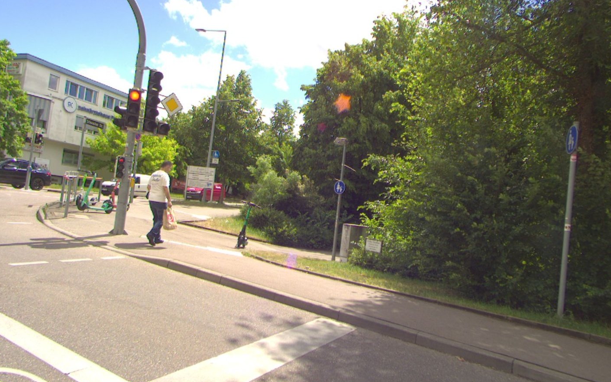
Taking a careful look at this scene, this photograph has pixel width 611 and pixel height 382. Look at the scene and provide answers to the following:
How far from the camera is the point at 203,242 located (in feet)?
35.9

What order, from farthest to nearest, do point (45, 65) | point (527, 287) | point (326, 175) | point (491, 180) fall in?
point (45, 65) → point (326, 175) → point (491, 180) → point (527, 287)

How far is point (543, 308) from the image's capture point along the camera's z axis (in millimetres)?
7531

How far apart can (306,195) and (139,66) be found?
1181cm

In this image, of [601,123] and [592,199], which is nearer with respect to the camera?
[592,199]

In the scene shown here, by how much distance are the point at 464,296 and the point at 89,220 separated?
936 centimetres

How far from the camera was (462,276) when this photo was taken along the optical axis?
801 cm

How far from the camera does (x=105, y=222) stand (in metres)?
11.5

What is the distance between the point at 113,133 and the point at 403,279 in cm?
4107

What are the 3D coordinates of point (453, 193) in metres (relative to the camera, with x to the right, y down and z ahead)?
(2.66, 0.04, 7.74)

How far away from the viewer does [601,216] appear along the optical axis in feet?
23.2

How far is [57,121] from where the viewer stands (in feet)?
133

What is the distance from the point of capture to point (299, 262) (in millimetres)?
10444

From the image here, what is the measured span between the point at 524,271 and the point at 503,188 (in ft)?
5.02

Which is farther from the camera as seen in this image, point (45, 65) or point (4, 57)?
point (45, 65)

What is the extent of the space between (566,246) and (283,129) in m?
29.2

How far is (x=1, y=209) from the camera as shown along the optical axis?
39.3 feet

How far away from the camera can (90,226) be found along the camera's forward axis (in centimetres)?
1021

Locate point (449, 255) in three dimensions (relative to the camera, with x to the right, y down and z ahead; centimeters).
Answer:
(263, 113, 788)

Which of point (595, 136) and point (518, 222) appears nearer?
point (518, 222)

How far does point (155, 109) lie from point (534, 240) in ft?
26.4

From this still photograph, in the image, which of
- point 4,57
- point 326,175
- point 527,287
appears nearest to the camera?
point 527,287

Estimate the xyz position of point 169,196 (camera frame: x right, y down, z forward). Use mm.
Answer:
(-2797, 100, 8776)
